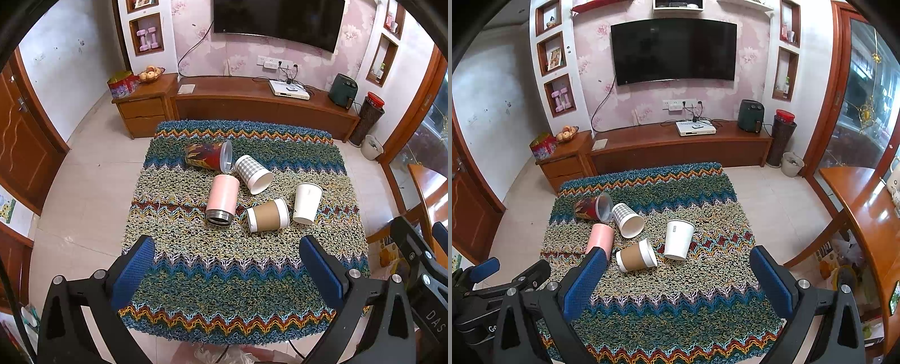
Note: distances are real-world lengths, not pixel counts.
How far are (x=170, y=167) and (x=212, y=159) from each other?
14.2 centimetres

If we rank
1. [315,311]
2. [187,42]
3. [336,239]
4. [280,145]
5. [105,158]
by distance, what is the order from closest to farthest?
[315,311]
[336,239]
[280,145]
[187,42]
[105,158]

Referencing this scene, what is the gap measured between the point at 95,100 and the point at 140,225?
2.518 metres

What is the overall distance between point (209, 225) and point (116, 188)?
115.1 centimetres

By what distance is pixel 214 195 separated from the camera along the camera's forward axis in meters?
0.382

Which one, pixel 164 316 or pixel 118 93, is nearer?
pixel 164 316

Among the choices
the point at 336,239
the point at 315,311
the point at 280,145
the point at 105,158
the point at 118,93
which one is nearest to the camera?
the point at 315,311

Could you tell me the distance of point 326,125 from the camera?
1410 mm

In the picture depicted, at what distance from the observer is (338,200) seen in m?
0.438

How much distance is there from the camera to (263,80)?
143.7 cm

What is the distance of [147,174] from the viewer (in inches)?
18.89

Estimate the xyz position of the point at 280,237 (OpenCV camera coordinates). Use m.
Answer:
(0.135, 0.131, 0.387)

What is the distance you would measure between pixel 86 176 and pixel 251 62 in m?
1.873

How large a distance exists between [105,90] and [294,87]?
2.605 m

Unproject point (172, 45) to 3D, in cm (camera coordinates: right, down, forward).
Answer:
(-43.8, -116.6, 110.1)

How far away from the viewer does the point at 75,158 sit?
1397 millimetres

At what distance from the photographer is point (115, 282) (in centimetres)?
6.0

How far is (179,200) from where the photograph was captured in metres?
0.436

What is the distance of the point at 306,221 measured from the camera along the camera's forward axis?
1.233ft

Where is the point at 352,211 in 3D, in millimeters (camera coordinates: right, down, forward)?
(386, 87, 415)

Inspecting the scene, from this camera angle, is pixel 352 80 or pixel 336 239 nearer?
pixel 336 239

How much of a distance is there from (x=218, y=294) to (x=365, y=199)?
60.85 inches

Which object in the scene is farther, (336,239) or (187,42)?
(187,42)
